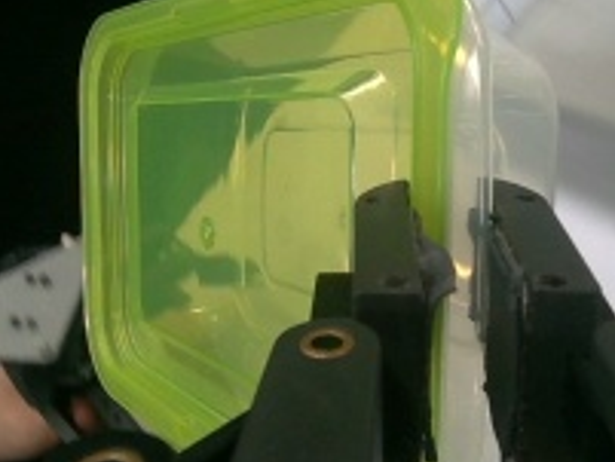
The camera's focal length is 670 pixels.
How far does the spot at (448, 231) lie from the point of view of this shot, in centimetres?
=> 10.4 cm.
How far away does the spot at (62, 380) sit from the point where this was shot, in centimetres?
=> 36.3 cm.
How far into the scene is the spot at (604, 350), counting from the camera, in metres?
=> 0.067 m.
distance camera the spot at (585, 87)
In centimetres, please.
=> 33.2 cm.
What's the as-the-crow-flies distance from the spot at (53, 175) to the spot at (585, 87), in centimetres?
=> 103.0 cm.
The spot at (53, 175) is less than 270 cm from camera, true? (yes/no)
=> Yes.
